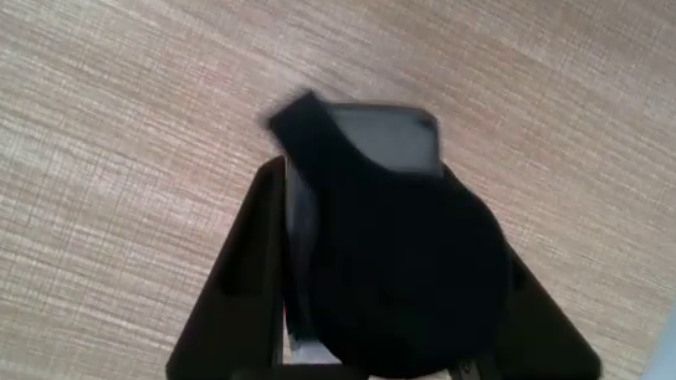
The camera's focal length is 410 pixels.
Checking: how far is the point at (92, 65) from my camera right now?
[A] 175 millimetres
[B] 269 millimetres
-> [A] 175 millimetres
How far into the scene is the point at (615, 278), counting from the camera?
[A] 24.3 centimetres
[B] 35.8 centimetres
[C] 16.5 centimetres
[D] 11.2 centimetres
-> [A] 24.3 centimetres
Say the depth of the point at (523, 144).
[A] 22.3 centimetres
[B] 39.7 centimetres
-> [A] 22.3 centimetres
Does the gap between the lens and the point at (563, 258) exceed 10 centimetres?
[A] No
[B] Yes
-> [B] Yes
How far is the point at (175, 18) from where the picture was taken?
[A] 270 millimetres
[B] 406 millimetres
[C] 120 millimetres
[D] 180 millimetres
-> [D] 180 millimetres
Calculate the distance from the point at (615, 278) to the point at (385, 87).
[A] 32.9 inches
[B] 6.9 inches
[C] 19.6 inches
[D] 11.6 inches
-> [B] 6.9 inches
